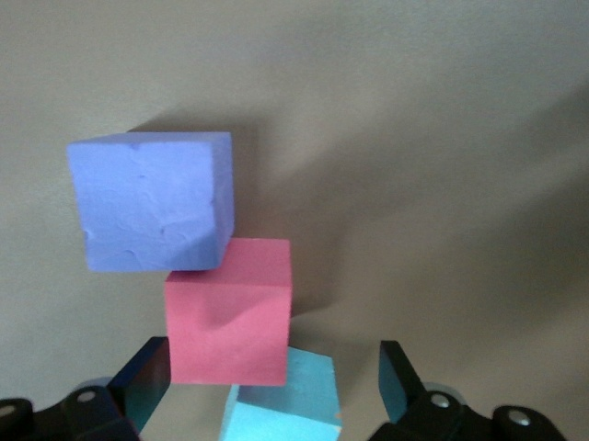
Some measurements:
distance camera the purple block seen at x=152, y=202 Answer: The camera is 0.15 m from the purple block seen at x=152, y=202.
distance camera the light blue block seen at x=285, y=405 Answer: The camera is 0.20 m from the light blue block seen at x=285, y=405.
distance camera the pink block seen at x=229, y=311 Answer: The camera is 0.17 m from the pink block seen at x=229, y=311.
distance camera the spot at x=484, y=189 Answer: The camera is 0.22 m from the spot at x=484, y=189.
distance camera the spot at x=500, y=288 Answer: The camera is 0.24 m from the spot at x=500, y=288.
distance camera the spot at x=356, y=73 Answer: The camera is 0.19 m from the spot at x=356, y=73.
